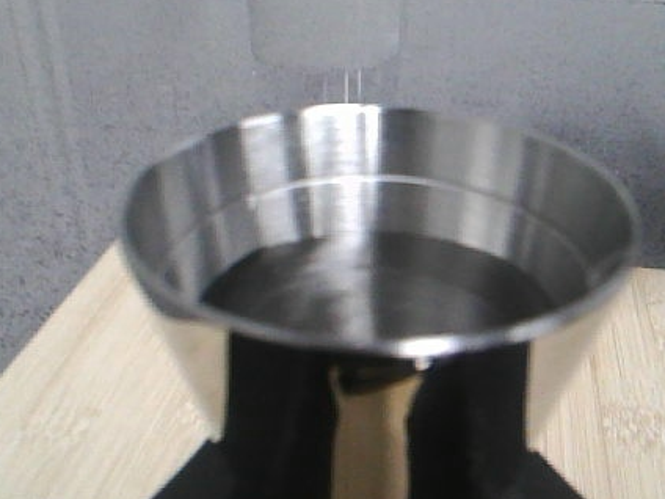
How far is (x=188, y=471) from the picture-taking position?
0.267 ft

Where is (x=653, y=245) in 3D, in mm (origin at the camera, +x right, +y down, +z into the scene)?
(141, -2, 337)

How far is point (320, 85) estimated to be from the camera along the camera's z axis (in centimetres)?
49.4

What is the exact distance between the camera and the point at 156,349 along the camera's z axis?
0.251 metres

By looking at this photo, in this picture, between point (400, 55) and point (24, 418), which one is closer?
point (24, 418)

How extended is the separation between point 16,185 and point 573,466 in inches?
11.29

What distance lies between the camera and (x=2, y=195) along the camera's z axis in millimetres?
370

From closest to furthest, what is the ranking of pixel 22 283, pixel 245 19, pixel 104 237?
1. pixel 22 283
2. pixel 104 237
3. pixel 245 19

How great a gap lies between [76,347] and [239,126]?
6.88 inches

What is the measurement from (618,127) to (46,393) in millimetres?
346

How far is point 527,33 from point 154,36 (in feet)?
0.931

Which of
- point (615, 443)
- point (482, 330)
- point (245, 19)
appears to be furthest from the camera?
point (245, 19)

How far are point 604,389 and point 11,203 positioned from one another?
271 millimetres

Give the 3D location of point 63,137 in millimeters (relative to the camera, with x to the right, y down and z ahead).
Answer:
(-145, -61, 423)

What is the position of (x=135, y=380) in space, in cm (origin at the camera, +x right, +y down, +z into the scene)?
(-5.9, 3.9, 23.9)

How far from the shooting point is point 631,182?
386mm

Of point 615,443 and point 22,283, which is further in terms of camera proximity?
point 22,283

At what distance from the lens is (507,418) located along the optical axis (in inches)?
2.51

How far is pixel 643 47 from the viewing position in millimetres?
565

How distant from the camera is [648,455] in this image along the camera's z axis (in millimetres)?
213

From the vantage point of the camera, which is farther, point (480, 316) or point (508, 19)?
point (508, 19)

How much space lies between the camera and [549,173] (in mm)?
94

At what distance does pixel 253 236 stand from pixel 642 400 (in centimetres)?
17.2
